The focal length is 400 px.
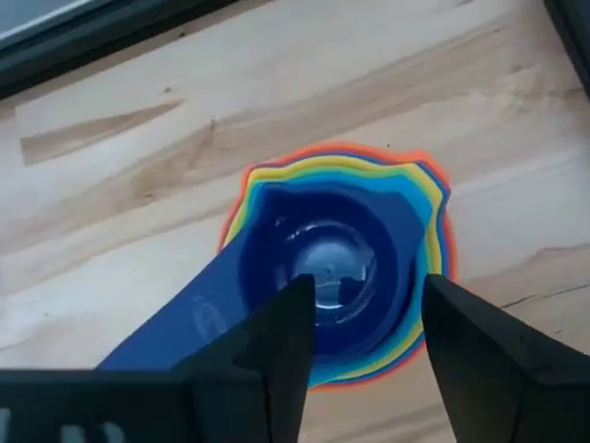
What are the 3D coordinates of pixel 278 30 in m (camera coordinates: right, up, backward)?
(-0.009, 0.107, -0.227)

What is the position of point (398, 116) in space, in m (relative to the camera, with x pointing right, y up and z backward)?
(0.053, 0.054, -0.201)

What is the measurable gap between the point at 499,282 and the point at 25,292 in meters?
0.256

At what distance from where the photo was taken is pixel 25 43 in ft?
0.827

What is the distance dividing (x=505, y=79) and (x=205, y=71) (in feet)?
0.532

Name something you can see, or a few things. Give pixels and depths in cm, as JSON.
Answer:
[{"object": "nested measuring cups", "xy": [341, 266], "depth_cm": 12.6}]

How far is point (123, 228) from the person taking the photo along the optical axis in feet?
0.761

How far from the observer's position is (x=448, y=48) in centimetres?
20.0

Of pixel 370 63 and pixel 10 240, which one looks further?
pixel 10 240

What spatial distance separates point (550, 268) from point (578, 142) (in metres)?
0.062

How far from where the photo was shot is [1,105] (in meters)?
0.269

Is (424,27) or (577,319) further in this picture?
(424,27)

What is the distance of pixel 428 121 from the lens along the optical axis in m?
0.197

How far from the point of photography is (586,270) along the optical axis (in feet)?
0.548

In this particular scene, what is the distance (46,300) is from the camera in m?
0.237

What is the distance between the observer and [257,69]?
0.742ft

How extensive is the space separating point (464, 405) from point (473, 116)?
156 millimetres

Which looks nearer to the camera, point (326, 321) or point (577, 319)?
point (326, 321)
